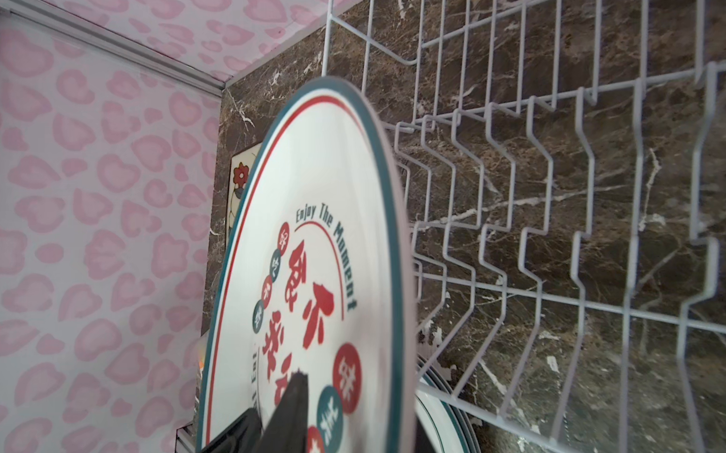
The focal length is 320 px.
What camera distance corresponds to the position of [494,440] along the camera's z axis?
11.36 inches

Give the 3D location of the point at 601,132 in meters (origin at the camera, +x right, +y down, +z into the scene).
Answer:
(0.184, -0.069, 0.254)

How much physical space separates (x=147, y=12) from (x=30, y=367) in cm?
60.0

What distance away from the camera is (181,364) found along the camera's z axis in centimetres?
68.7

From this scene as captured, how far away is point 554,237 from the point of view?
0.270 metres

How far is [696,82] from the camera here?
22.3cm

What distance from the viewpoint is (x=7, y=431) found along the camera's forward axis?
19.09 inches

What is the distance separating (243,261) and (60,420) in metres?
0.643

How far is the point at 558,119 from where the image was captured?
0.896ft

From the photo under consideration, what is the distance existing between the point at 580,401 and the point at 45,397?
2.526 ft

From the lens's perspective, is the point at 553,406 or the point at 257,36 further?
the point at 257,36

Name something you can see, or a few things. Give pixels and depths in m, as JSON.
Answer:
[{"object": "tines", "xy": [495, 201], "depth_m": 0.300}]

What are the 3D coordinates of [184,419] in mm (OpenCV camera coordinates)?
(-398, 400, 696)

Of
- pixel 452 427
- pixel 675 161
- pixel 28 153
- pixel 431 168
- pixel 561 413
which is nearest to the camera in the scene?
pixel 675 161

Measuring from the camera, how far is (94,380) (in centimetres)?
57.0

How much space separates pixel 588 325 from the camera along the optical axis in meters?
0.253

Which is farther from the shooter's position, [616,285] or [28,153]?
[28,153]

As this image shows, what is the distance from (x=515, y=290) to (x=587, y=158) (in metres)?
0.113
